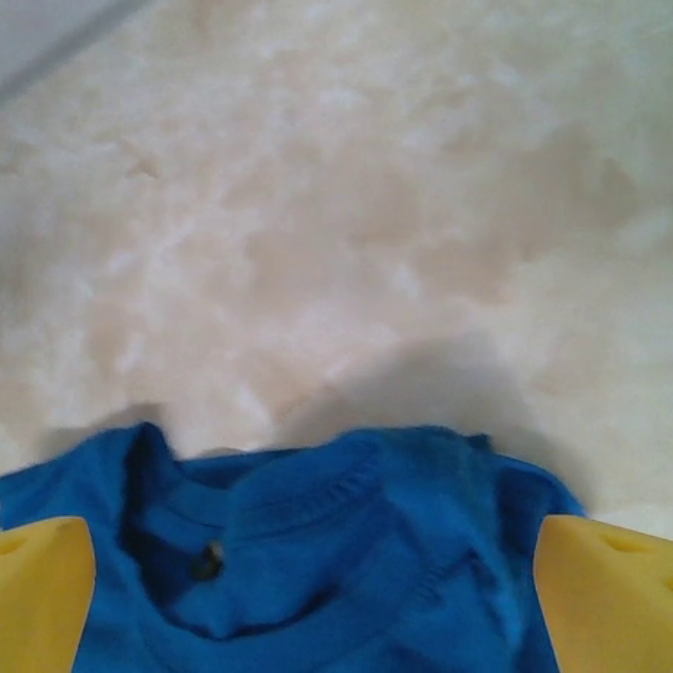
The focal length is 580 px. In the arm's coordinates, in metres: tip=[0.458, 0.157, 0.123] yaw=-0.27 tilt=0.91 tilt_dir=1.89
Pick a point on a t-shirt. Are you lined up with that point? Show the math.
T-shirt: pixel (371, 549)
Going straight down, the gripper lands at: (479, 520)
Gap right in the image: about -0.037 m
Gap up in the image: about -0.009 m
Image right, in the arm's axes = (cos(yaw), sin(yaw)) = (cos(-0.27), sin(-0.27)) = (0.964, -0.267)
Image up, in the arm's axes = (-sin(yaw), cos(yaw)) = (0.267, 0.964)
Move = gap right * image right + gap up * image up = -0.037 * (0.964, -0.267) + (-0.009) * (0.267, 0.964) = (-0.038, 0.001) m
Goal = tip + move = (0.458, 0.157) + (-0.038, 0.001) = (0.420, 0.158) m
Length of the move = sqrt((-0.038)^2 + 0.001^2) = 0.038 m
Lined up (within 0.02 m)? 0.038 >= 0.02, so no
